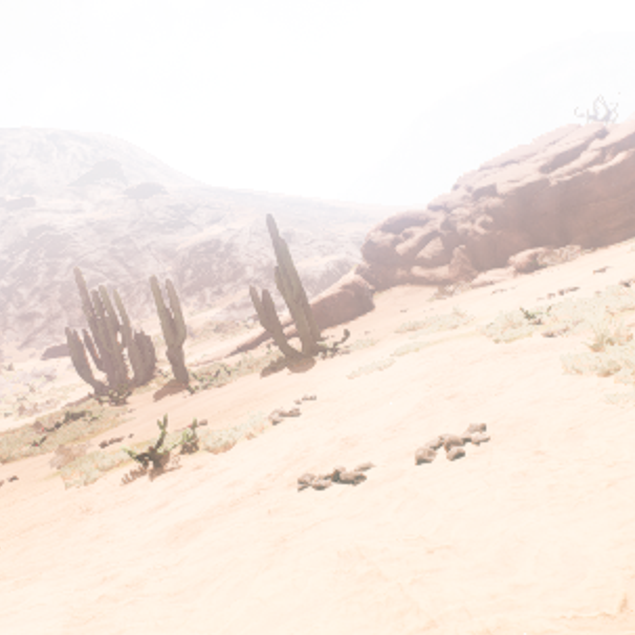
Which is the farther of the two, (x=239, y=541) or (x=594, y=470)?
(x=239, y=541)

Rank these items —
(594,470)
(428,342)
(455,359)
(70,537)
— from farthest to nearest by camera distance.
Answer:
(428,342) → (455,359) → (70,537) → (594,470)

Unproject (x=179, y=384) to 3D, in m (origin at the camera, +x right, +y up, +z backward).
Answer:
(-4.39, -2.09, -20.61)

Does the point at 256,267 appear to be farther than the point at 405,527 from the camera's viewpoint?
Yes

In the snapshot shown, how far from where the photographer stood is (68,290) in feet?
196

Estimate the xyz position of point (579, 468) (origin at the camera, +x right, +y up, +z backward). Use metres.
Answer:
(1.69, -0.99, -4.62)

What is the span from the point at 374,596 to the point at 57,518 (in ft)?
17.3

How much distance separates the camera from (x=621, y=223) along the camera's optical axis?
24.5 meters

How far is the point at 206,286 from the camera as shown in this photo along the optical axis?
193 ft

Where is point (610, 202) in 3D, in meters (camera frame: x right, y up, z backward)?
(10.12, 4.05, -24.79)

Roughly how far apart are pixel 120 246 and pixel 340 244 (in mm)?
21593

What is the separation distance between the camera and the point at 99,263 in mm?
62431

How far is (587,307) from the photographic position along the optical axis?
37.2ft

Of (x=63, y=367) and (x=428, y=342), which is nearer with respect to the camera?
(x=428, y=342)

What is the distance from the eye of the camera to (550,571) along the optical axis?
11.3 feet

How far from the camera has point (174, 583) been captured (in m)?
4.61

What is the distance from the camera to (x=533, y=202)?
2486 cm

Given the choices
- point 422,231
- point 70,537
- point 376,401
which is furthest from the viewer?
point 422,231

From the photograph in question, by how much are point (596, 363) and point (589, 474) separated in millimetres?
3114

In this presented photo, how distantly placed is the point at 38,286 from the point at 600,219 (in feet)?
167

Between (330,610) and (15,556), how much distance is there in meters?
4.29

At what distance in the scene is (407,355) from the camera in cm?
1251

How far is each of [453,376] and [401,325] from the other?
8076mm
